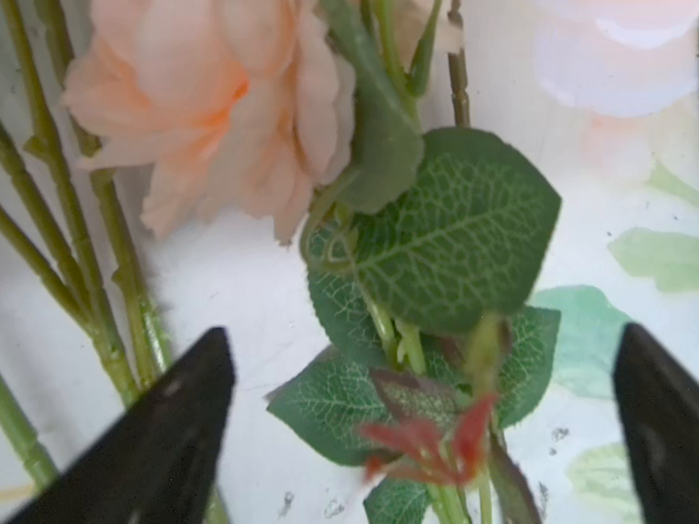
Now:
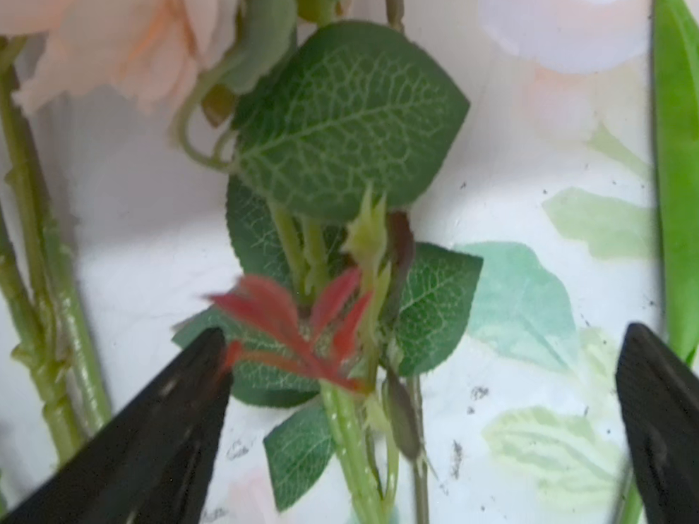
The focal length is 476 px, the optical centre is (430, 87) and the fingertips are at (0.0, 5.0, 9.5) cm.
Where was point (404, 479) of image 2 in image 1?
out of view
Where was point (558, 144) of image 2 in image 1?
[619, 187]
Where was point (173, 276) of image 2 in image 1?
[263, 348]
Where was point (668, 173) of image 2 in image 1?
out of view
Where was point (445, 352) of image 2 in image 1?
[531, 404]
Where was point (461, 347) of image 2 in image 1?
[545, 397]
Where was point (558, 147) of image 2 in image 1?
[619, 189]
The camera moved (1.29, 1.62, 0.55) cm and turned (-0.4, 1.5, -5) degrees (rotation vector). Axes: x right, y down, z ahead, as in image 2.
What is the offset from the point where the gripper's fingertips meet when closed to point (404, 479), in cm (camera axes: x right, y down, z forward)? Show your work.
Same point in image 1: out of view, so can't triangulate
Depth ≈ 14.6 cm
Right of the camera ≈ -0.8 cm
Down from the camera ≈ 11.3 cm
Offset = (right, down, depth) − fingertips = (-0.8, 11.3, 14.6) − (0.0, 5.0, 9.5) = (-0.8, 6.3, 5.1) cm
Would closing now pinch that exact spot? no
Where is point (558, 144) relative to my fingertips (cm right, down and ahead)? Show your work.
Same point in image 1: (619, 187)
Lens distortion: small
With the camera's turn undone = (619, 187) rotated by (0.4, -1.5, 5) degrees = (595, 198)
Parallax in y = 198 − 144 = 54 px
Pixels from centre = 198 − 87 = 111 px
Depth = (focal length × move down − pixels from centre × move ahead) ÷ parallax = (476 × 1.62 − 111 × 0.55) ÷ 54 = (771.12 − 61.05) ÷ 54 = 710.07 ÷ 54 = 13.1 cm
Right of the camera = (x − centre x) × depth ÷ focal length = (558 − 430) × 13.1 ÷ 476 = 3.5 cm
Down from the camera = (y − centre y) × depth ÷ focal length = (144 − 87) × 13.1 ÷ 476 = 1.6 cm
Offset = (right, down, depth) − fingertips = (3.5, 1.6, 13.1) − (0.0, 5.0, 9.5) = (3.5, -3.4, 3.6) cm
Would closing now pinch that exact spot? no
